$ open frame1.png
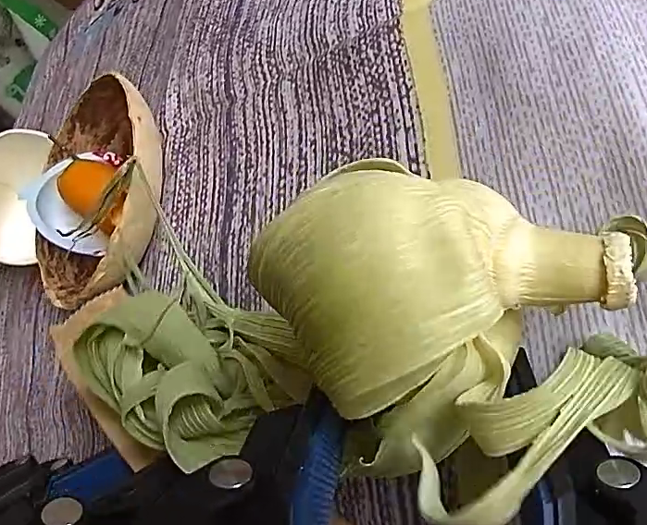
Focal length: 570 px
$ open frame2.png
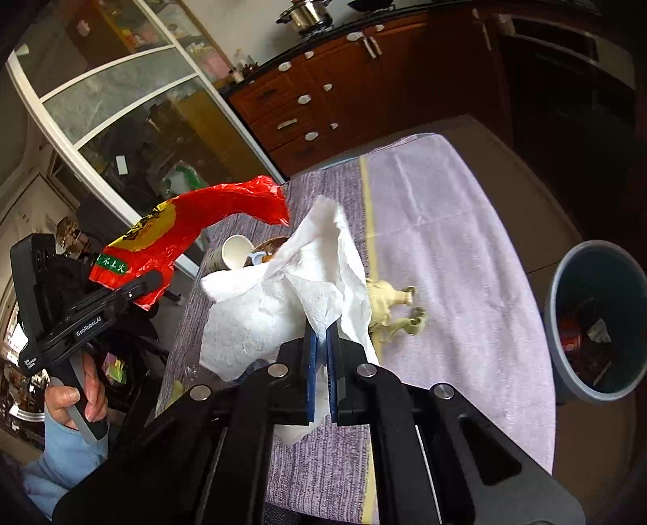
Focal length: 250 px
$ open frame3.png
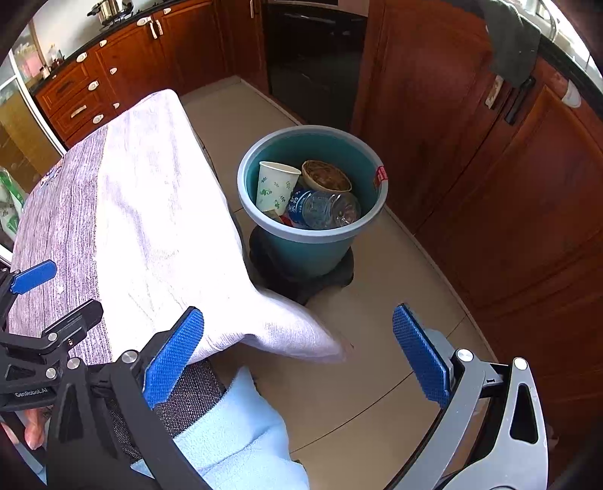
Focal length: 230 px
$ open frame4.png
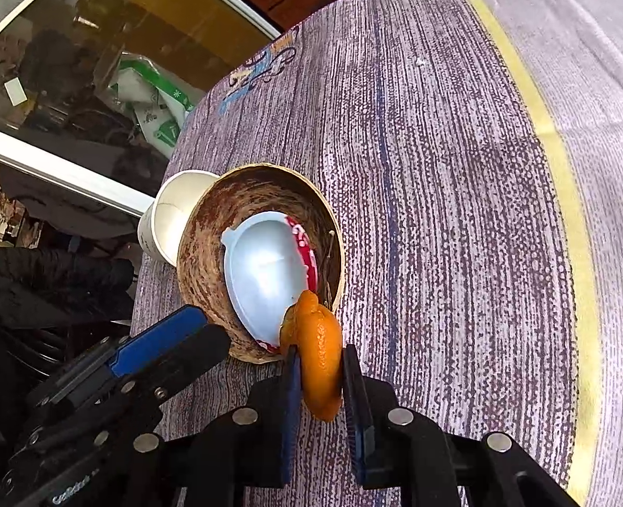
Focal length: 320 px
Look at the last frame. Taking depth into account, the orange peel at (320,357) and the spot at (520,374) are 0.08 m apart.
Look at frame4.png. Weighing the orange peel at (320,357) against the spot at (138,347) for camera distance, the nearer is the orange peel at (320,357).
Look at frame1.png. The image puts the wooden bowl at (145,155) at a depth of 0.21 m.
